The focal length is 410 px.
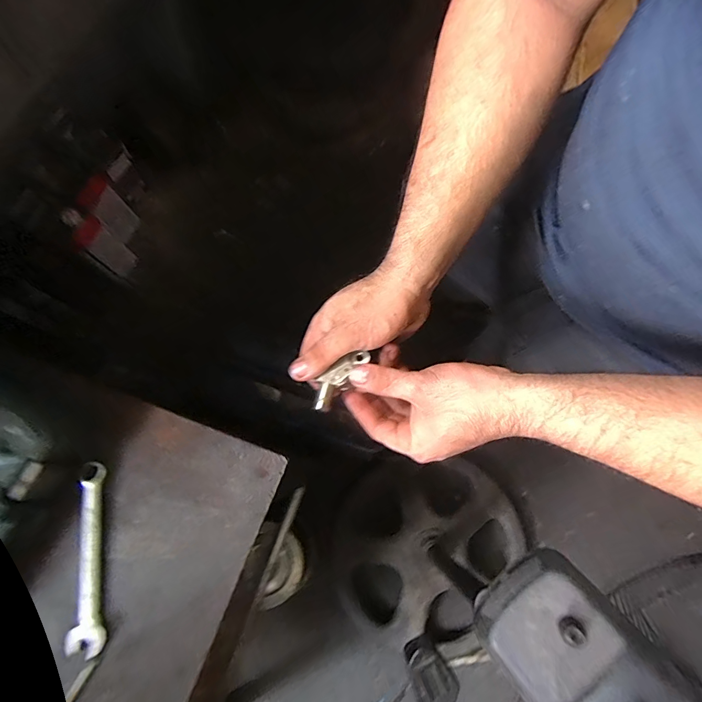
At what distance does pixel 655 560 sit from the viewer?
1.002m

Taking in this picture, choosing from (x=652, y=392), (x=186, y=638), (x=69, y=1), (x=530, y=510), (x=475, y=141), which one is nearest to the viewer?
(x=652, y=392)

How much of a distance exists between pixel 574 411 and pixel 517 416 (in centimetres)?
3.4

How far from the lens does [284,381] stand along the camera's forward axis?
3.589 feet

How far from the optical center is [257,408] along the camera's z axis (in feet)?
3.483

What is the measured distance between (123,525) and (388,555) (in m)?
0.768

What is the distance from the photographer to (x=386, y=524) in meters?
1.070

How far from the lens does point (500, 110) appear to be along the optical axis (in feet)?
0.922

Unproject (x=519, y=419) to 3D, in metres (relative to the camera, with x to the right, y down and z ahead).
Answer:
(0.113, 0.046, 0.274)

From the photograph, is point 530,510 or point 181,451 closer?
point 181,451

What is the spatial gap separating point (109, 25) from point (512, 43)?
1121 mm

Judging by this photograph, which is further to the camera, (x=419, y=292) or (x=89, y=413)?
(x=89, y=413)

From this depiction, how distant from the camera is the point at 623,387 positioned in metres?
0.262

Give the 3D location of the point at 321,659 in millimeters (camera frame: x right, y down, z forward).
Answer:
(-75, 782, 1038)

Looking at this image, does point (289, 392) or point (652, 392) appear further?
point (289, 392)

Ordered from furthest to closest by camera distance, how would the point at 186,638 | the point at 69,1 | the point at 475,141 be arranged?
the point at 69,1 → the point at 186,638 → the point at 475,141

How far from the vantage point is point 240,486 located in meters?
0.363

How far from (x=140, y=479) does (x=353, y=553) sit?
31.48 inches

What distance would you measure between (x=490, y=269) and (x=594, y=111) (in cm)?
26.2

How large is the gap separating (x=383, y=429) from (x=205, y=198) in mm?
1361

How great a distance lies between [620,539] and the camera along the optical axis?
1064 millimetres

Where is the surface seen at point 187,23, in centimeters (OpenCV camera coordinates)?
(-43.9, -88.1, 110.2)

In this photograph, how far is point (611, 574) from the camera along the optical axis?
99.9cm
